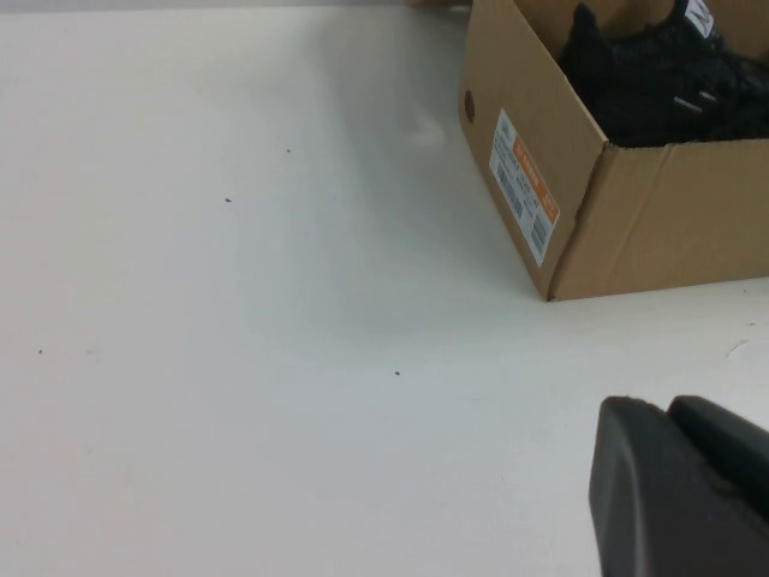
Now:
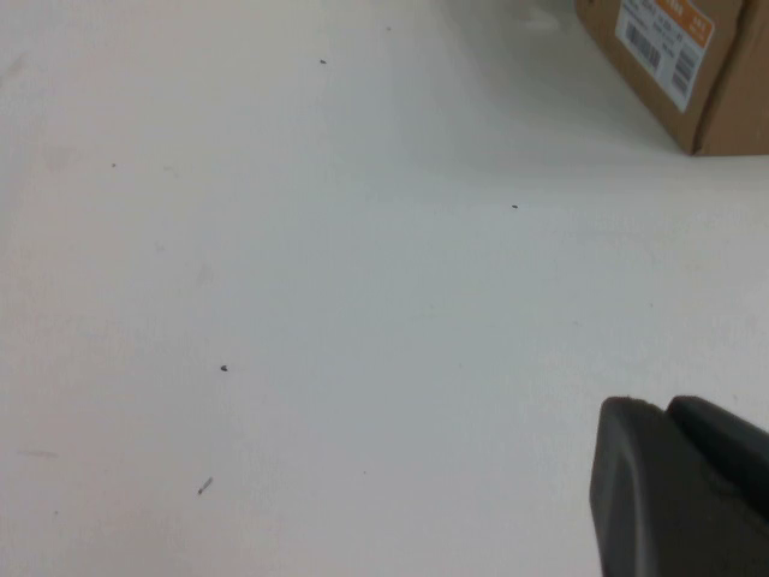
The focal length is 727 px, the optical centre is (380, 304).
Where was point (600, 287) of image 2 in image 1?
[462, 461]
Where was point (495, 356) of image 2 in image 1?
[375, 544]
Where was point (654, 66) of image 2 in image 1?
[518, 214]
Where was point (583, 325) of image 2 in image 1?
[446, 503]
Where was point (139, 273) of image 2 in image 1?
[72, 479]
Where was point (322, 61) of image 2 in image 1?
[227, 200]
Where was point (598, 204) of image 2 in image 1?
[466, 365]
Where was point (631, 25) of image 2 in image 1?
[501, 168]
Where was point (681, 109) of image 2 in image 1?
[538, 265]
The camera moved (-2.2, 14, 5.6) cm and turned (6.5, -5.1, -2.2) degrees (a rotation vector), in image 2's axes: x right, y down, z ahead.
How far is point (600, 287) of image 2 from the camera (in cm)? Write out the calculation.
Match in image 1: (462, 461)
Lens distortion: small
With the camera's turn undone = (462, 461) rotated by (-6.5, 5.1, 2.2) degrees = (524, 557)
Parallax in y = 557 − 287 = 270 px
Pixels from centre = 557 − 304 = 253 px
Depth = (focal length × move down − pixels from centre × move ahead) / parallax = (727 × 14 − 253 × 5.6) / 270 = (10178 − 1416.8) / 270 = 8761.2 / 270 = 32.4 cm
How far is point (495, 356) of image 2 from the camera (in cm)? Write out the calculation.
Match in image 1: (375, 544)
Lens distortion: small
With the camera's turn undone = (375, 544) rotated by (-6.5, 5.1, 2.2) degrees = (430, 641)
Parallax in y = 641 − 356 = 285 px
Pixels from centre = 641 − 304 = 337 px
Depth = (focal length × move down − pixels from centre × move ahead) / parallax = (727 × 14 − 337 × 5.6) / 285 = (10178 − 1887.2) / 285 = 8290.8 / 285 = 29.1 cm
